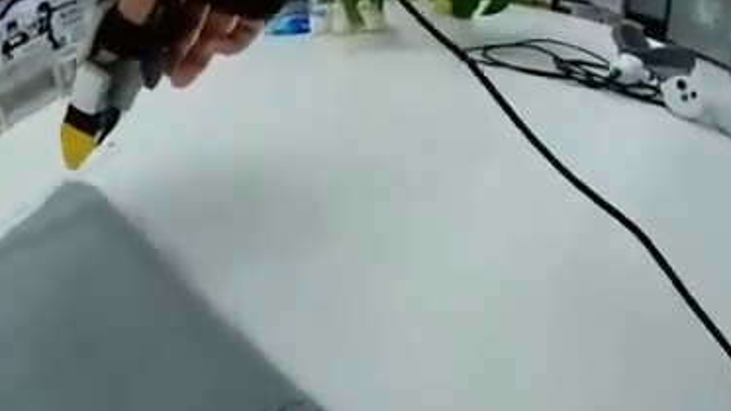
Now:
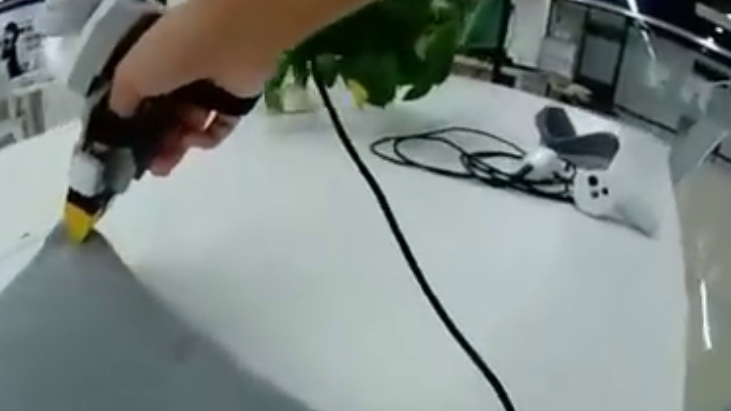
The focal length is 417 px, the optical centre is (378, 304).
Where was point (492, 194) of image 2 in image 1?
[588, 94]
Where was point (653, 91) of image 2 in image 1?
[705, 27]
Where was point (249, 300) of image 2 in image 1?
[386, 165]
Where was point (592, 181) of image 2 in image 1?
[681, 85]
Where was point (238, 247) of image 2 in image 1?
[358, 127]
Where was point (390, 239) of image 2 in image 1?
[510, 121]
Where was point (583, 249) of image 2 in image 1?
[683, 143]
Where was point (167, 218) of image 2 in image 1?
[270, 111]
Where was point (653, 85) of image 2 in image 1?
[705, 21]
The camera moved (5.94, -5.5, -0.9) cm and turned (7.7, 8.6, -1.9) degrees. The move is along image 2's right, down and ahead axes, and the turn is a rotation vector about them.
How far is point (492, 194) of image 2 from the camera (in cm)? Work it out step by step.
Match in image 1: (588, 94)
Lens distortion: too large to triangulate
Estimated depth ≈ 49.8 cm
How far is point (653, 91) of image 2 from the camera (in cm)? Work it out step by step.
Match in image 1: (705, 27)
Lens distortion: too large to triangulate
Estimated depth ≈ 458.6 cm
